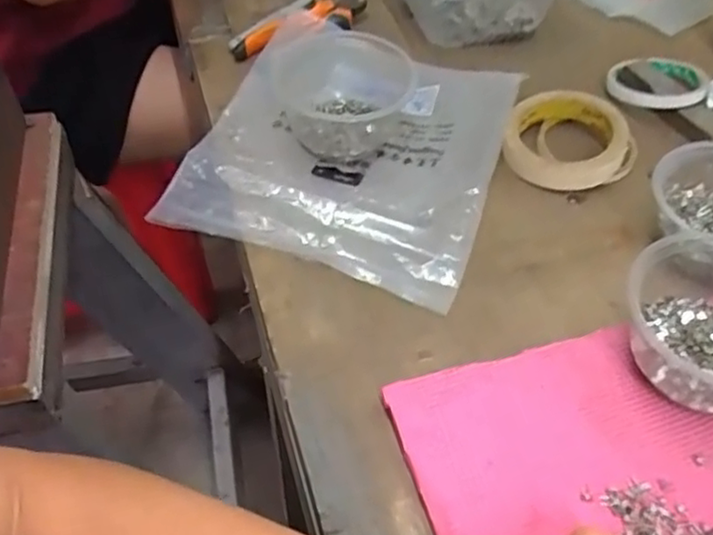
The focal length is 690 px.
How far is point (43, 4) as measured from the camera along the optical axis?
0.73m

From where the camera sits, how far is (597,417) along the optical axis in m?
0.42

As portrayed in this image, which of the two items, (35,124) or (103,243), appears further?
(103,243)

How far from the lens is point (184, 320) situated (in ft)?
3.04

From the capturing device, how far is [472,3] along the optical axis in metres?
0.68

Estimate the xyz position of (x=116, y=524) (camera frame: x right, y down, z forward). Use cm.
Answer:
(-11.2, 12.0, 32.1)

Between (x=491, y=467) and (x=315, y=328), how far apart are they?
14.6cm

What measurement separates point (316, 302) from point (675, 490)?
24.9cm

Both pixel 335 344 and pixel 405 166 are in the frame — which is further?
pixel 405 166

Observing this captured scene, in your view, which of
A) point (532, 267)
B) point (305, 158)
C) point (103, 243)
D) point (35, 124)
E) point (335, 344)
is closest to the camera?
point (335, 344)

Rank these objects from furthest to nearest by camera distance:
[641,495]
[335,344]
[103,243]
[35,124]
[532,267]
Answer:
[103,243] > [35,124] > [532,267] > [335,344] > [641,495]

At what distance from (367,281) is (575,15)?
384 millimetres

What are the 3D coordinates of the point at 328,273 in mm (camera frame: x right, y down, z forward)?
(-20, 4, 491)

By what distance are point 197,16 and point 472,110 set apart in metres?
0.28

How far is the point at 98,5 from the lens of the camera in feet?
2.45

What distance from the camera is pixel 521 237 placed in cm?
53.1

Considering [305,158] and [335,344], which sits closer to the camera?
[335,344]

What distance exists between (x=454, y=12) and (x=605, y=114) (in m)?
0.20

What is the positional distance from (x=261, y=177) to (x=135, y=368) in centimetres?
59.0

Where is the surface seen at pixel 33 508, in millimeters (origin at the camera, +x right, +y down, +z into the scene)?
(-149, 111, 318)

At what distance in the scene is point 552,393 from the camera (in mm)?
431

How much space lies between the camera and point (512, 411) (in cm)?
42.1

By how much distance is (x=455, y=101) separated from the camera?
60.5 centimetres
